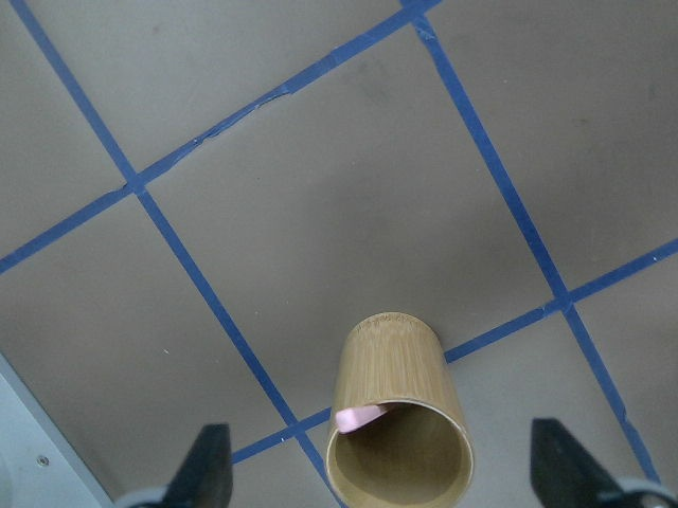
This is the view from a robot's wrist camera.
Ignoring left-right and up-down, how far ahead of the fingers along the tool axis is the cup at <408, 459>? [centimeters] No need to be exact. Reply in plain English. Roughly 15 cm.
Where does the cup at <408, 459> lie vertically with respect to the gripper's line of approach, according to the wrist camera? [centimeters] No need to be exact. Reply in plain English. Offset is 10 cm down.
how much left or right till im lined up with the cup at <408, 459>
[centimeters] No need to be exact. Reply in plain English. Something like 3 cm right.
